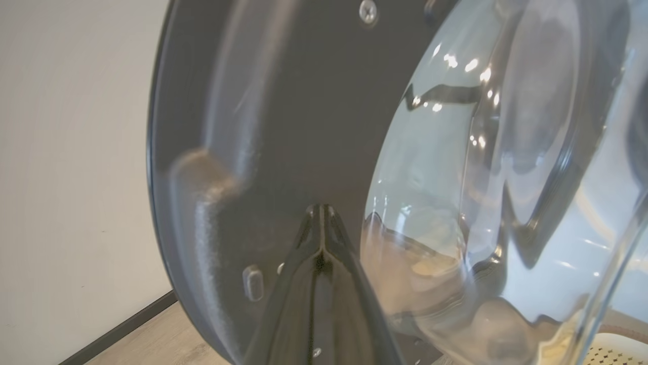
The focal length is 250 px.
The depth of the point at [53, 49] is 33.9cm.
